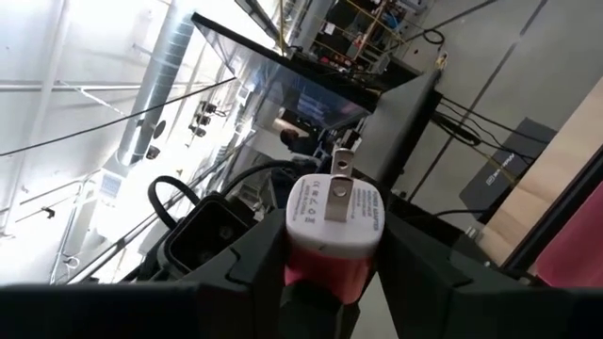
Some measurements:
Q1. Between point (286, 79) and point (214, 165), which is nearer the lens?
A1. point (286, 79)

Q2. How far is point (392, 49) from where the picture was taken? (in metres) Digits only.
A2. 4.78

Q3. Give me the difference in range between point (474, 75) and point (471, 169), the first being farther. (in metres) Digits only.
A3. 0.55

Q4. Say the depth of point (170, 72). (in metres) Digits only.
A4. 3.40

